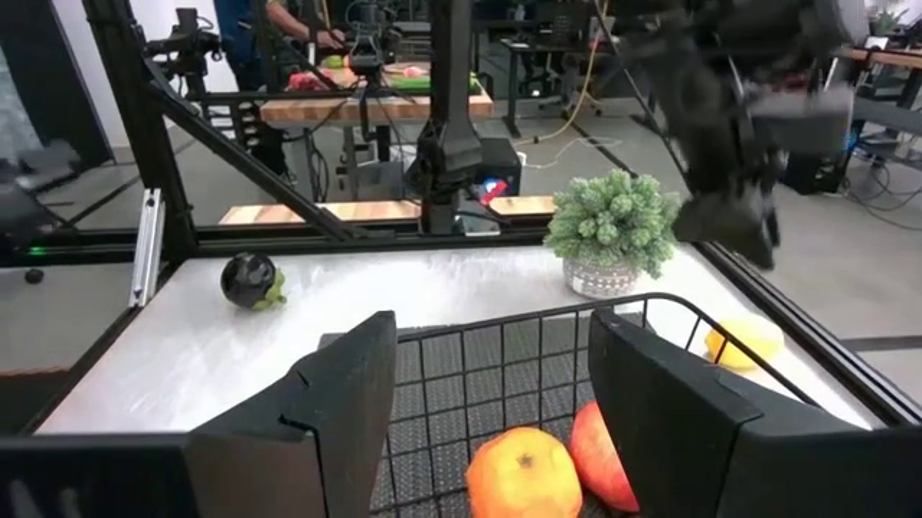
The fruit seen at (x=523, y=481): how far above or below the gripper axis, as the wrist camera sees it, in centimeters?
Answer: Down 17.1 centimetres.
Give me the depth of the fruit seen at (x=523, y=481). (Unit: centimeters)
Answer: 28.1 centimetres.
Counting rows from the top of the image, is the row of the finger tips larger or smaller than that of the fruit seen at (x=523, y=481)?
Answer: Smaller.
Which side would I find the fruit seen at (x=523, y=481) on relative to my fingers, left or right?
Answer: Right.
